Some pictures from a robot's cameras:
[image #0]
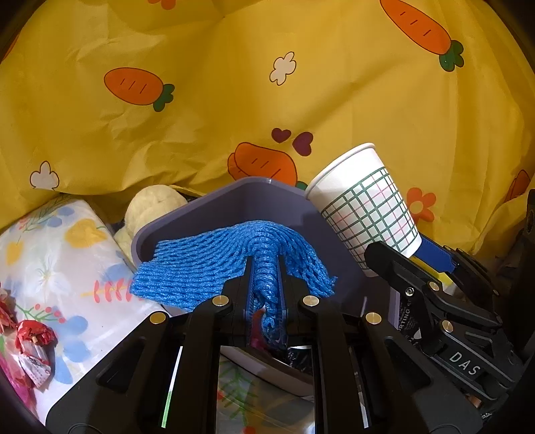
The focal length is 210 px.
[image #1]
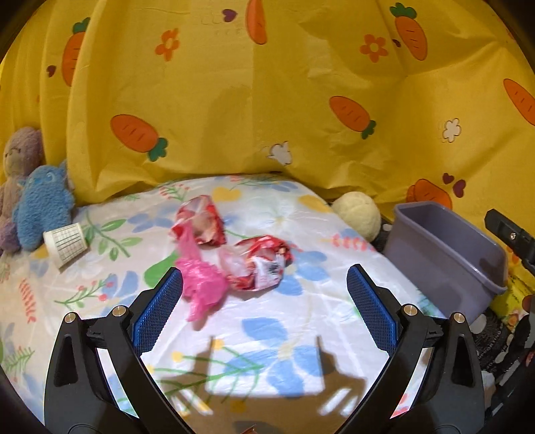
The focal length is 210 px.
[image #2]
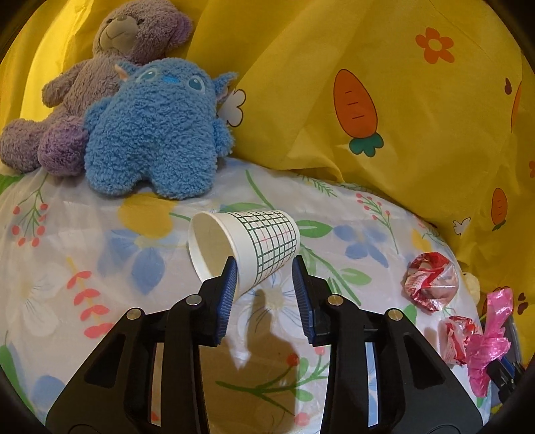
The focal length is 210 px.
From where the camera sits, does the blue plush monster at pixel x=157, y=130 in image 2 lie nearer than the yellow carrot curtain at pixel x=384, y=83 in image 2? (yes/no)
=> Yes
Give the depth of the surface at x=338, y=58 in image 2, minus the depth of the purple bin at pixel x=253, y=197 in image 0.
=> -14.4cm
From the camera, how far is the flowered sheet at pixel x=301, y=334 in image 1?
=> ~18.2cm
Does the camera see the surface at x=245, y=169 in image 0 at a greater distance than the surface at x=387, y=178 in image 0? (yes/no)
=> Yes
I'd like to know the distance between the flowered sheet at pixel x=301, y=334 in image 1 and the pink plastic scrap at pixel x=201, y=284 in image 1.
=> ~11.5cm
